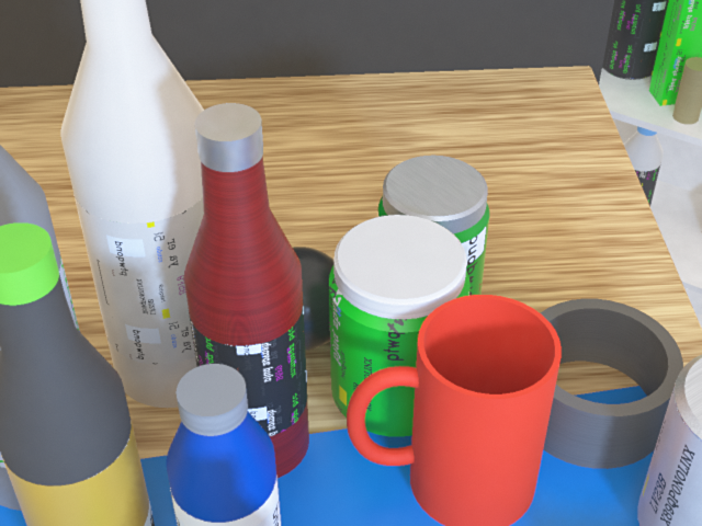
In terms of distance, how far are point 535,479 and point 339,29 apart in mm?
463

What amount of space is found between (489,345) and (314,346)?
0.131 m

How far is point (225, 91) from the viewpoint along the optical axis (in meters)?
0.917

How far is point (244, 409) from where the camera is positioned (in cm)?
46.2

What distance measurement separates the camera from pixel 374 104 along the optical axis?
90.2cm

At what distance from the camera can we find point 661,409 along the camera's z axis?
599mm

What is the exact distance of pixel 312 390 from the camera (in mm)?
668

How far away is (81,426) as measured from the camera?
460 mm

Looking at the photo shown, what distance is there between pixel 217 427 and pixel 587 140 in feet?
1.663

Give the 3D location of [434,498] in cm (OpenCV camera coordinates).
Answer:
(4.6, 12.9, 58.3)

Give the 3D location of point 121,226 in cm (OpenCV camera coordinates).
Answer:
(-12.1, -1.9, 55.9)

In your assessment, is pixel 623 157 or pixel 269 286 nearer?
pixel 269 286

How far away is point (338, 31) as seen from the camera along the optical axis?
35.67 inches

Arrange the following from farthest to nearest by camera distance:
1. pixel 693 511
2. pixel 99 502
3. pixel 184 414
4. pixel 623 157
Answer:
1. pixel 623 157
2. pixel 693 511
3. pixel 99 502
4. pixel 184 414

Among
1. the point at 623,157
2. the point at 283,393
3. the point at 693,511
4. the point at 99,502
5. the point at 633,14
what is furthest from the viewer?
the point at 633,14

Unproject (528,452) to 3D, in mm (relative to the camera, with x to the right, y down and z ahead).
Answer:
(92, 98, 552)

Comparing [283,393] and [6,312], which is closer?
[6,312]

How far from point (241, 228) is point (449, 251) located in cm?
13.6

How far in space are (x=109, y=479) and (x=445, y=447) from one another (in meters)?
0.171

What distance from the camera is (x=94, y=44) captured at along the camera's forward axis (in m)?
0.513

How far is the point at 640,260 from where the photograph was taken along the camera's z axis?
757mm

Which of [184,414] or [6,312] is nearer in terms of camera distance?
[6,312]

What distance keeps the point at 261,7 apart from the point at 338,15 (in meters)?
0.065
